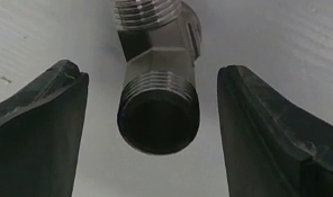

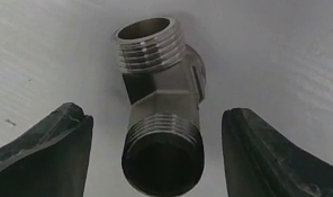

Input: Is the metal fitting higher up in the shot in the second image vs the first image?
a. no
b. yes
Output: a
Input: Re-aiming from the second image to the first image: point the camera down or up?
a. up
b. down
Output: b
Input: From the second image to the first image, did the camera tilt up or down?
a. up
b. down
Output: b
